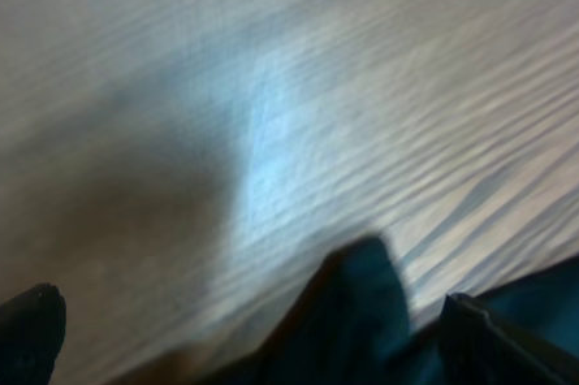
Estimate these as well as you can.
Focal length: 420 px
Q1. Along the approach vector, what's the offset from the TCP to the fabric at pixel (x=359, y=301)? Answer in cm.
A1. 4.4 centimetres

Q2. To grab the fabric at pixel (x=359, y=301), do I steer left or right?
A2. Right

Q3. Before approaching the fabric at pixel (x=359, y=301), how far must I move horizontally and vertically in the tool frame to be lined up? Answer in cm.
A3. Right by 3.9 centimetres, then down by 4.2 centimetres

